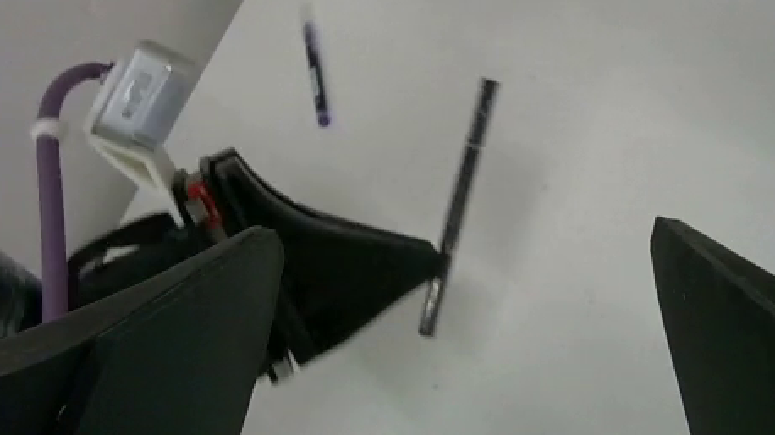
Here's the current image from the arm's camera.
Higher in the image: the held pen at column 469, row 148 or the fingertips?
the held pen at column 469, row 148
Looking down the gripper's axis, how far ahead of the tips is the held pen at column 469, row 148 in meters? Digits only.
0.225
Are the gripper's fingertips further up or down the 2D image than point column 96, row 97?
down
